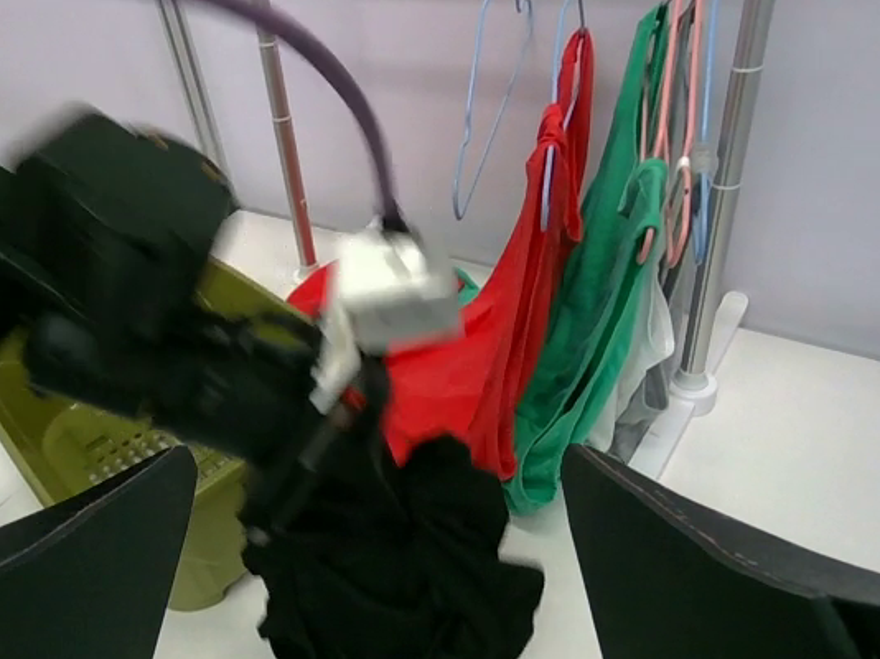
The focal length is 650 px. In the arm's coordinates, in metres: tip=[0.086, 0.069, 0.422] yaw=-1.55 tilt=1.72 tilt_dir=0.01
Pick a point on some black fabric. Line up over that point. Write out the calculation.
Black fabric: pixel (396, 598)
Going straight down, the gripper lands: below the picture
Error right in the picture: about -0.014 m
Error up in the picture: about 0.085 m
Picture right, in the arm's axes = (cos(yaw), sin(yaw)) = (cos(-1.55), sin(-1.55)) = (0.021, -1.000)
Picture up, in the arm's axes = (-sin(yaw), cos(yaw)) = (1.000, 0.021)
Move = error right * picture right + error up * picture up = -0.014 * (0.021, -1.000) + 0.085 * (1.000, 0.021) = (0.085, 0.016) m
Goal = tip + move = (0.086, 0.069) + (0.085, 0.016) = (0.171, 0.085) m
Length of the move = sqrt(0.085^2 + 0.016^2) = 0.086 m
Lined up before the move (within 0.02 m)? 0.086 >= 0.02, so no
